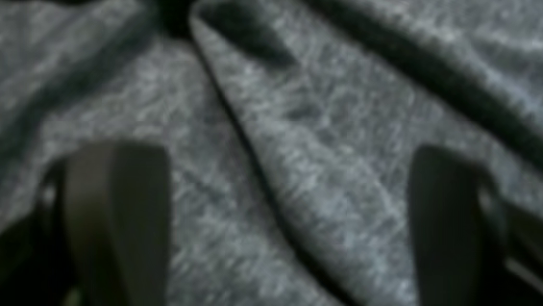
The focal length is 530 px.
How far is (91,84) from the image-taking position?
180 millimetres

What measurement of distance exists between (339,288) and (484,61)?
99mm

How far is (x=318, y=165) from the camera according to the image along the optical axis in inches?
7.12

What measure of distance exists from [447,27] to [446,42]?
12mm

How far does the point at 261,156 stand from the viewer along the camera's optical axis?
0.578ft

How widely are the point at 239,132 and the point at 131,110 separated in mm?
37

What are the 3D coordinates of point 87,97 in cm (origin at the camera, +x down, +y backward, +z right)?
(-1.7, -17.9, -6.0)

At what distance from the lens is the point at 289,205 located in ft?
0.571

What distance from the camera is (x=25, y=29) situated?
7.23 inches

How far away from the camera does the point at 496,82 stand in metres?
0.194

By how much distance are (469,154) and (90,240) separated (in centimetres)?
15.5

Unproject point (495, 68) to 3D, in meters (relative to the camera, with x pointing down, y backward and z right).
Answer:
(-0.031, -0.198, 0.083)

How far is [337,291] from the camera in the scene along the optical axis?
17.4 centimetres

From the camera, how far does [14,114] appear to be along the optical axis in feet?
0.534

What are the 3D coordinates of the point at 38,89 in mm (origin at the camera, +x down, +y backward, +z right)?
(-19, -168, -71)

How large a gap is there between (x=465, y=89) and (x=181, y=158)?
106 mm

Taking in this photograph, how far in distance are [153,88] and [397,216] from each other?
0.313 ft

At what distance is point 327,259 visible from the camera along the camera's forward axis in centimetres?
17.1
